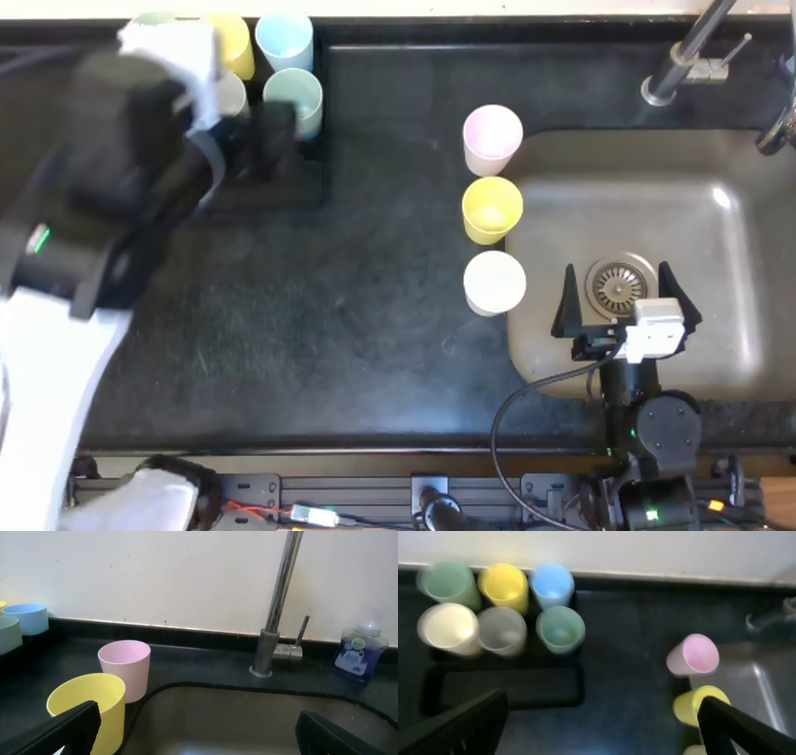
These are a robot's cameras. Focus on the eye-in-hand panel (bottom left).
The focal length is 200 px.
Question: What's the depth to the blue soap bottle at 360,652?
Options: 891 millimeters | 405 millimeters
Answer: 405 millimeters

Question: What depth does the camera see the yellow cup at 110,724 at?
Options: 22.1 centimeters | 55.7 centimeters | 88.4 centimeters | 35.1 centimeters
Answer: 22.1 centimeters

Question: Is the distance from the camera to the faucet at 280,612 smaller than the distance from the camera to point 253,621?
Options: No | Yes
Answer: Yes

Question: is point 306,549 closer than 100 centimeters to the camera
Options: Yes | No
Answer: Yes

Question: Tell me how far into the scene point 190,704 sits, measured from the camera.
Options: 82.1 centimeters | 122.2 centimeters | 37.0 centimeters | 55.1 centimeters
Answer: 37.0 centimeters

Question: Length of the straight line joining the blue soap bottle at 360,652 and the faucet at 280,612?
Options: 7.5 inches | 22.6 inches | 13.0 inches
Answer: 7.5 inches

